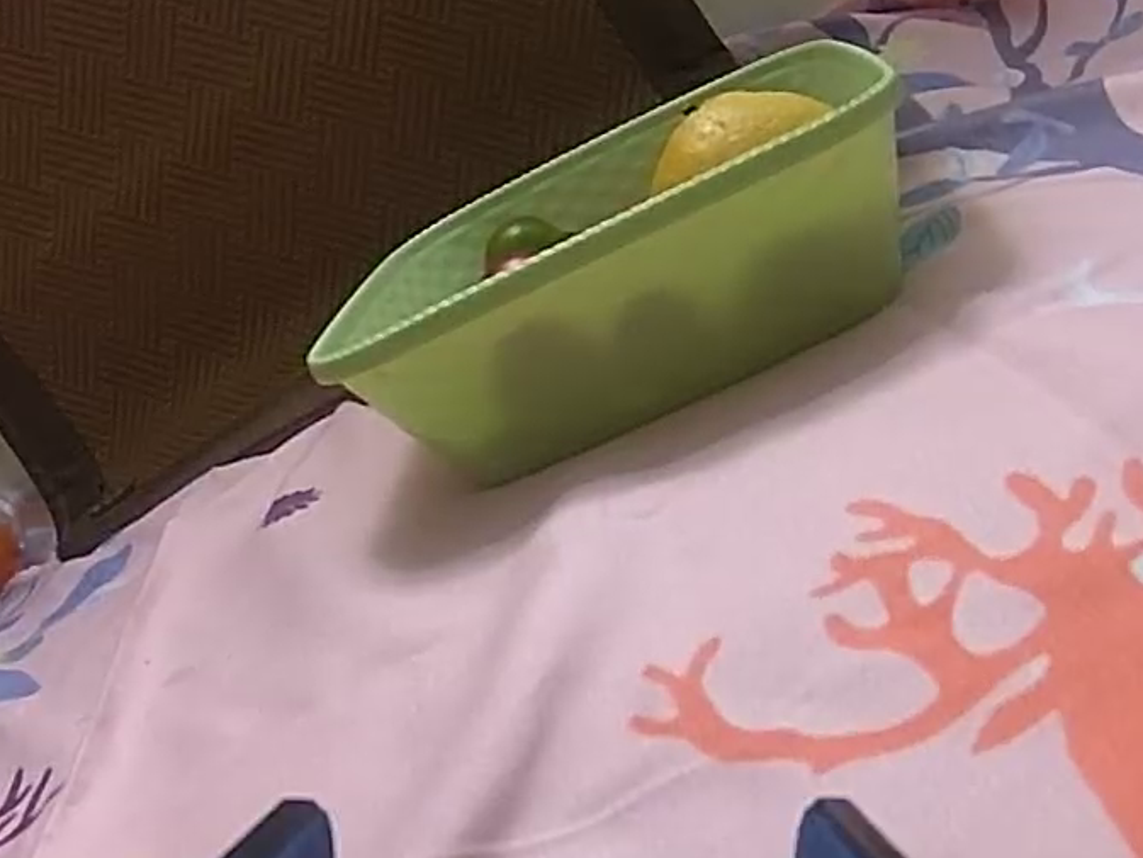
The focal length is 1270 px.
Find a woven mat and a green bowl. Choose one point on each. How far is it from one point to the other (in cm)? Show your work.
Woven mat: at (179, 33), depth: about 51.0 cm
Green bowl: at (637, 304), depth: about 29.9 cm
Offset across the image: about 25.1 cm
Depth offset = 51.0 - 29.9 = 21.1 cm
Total distance = sqrt(offset across the image^2 + depth offset^2) = sqrt(25.1^2 + 21.1^2) = 32.8 cm
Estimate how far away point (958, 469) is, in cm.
22.6
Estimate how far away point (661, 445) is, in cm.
29.8
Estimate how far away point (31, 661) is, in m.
0.425
